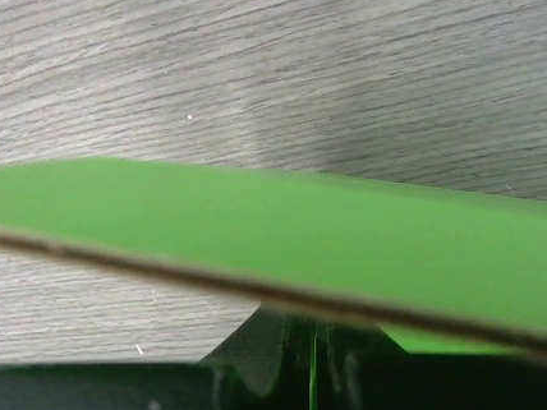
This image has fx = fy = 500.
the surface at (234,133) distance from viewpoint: 15.4 cm
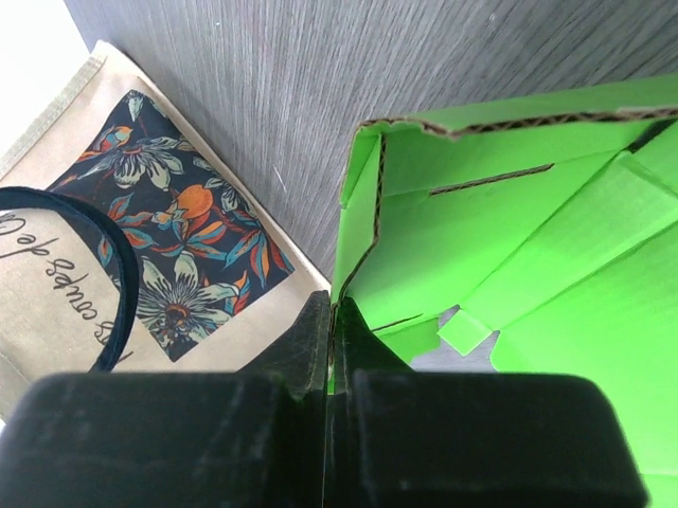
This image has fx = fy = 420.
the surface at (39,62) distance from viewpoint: 51.2 cm
